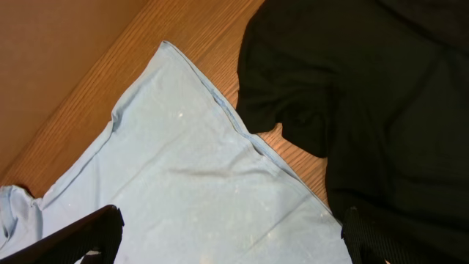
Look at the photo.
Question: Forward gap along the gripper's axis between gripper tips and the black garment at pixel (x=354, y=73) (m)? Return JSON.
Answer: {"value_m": 0.28}

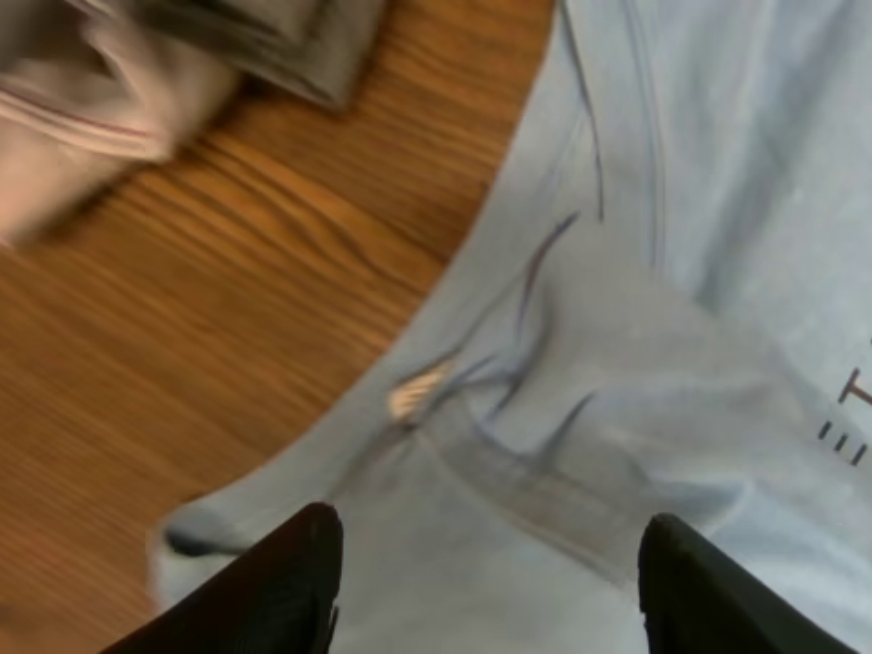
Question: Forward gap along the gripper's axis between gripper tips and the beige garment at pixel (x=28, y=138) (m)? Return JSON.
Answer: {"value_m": 0.09}

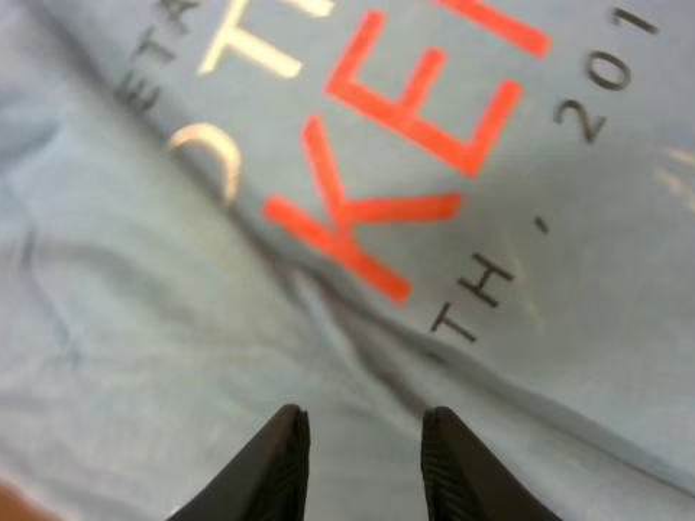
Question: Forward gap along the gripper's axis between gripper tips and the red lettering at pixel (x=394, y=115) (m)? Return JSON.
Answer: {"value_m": 0.09}

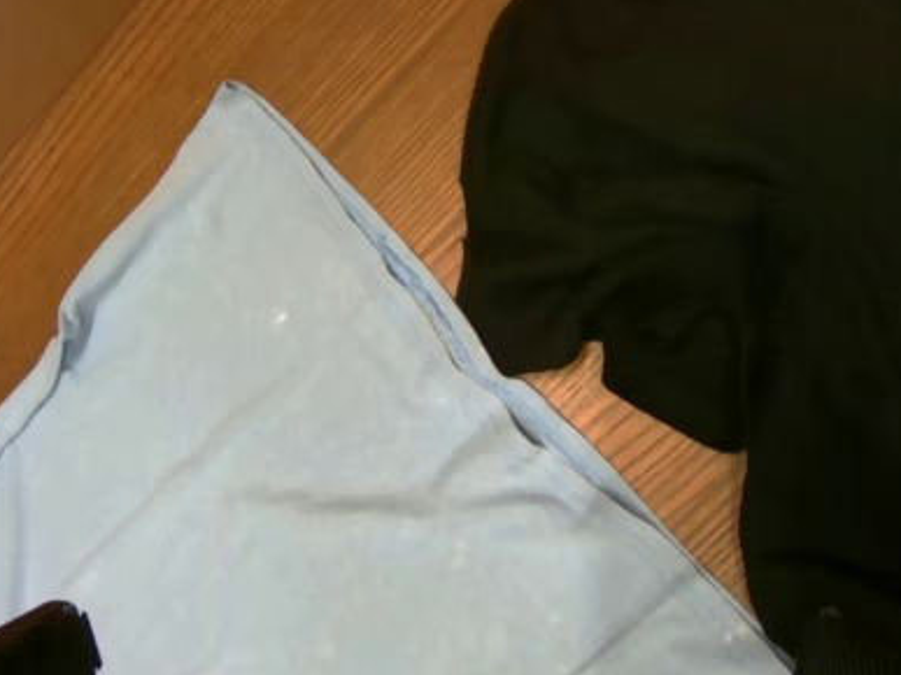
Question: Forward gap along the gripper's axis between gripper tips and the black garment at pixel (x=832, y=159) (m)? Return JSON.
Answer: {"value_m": 0.29}

